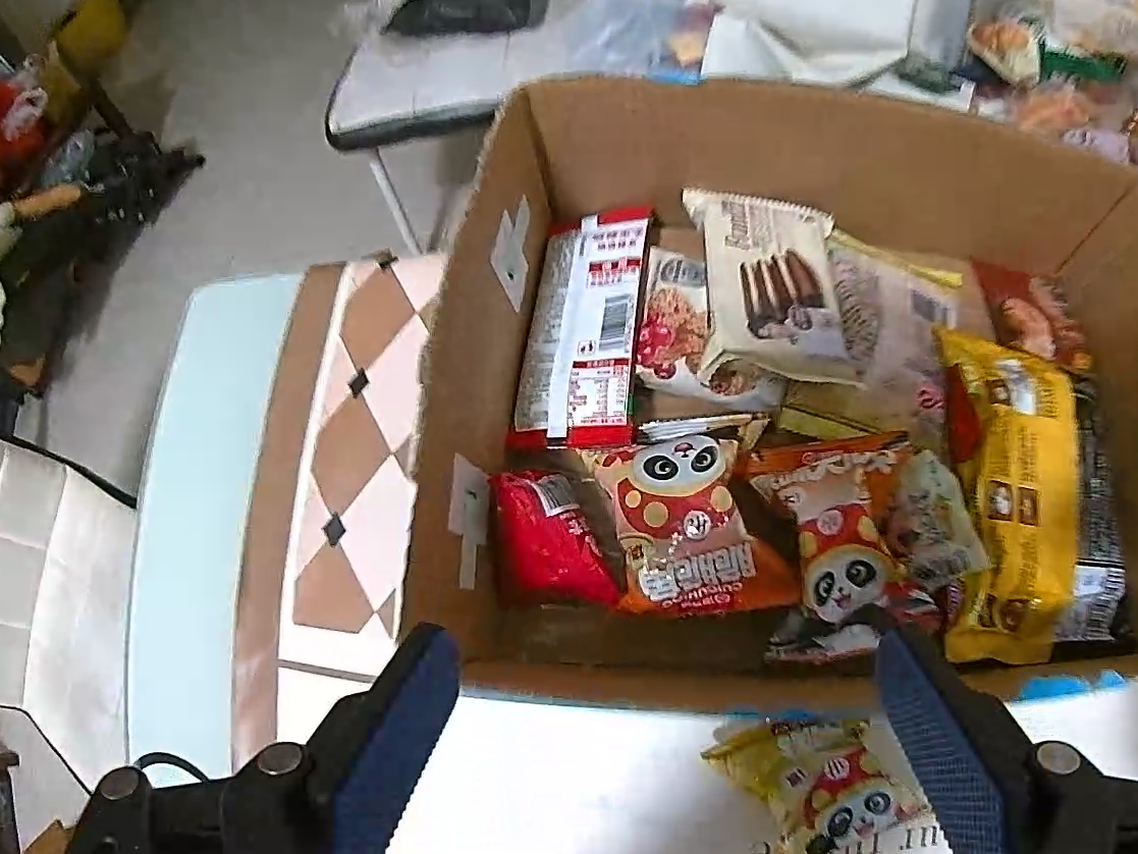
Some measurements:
<question>Suppose someone mistakenly exchanged the positions of the red-white pack at (584,336) and the wafer pack at (772,285). Would the wafer pack at (772,285) end up on the right or left of the red-white pack at (584,336) from this camera's view?</question>
<answer>left</answer>
<question>If I put my fingers on the left side of the wafer pack at (772,285), from the camera's view, are they between the wafer pack at (772,285) and the red-white pack at (584,336)?</question>
<answer>yes</answer>
<question>To centre the yellow bag at (1017,489) in a zoomed-in view, which direction should the view window pan, right or left?</question>
<answer>right</answer>
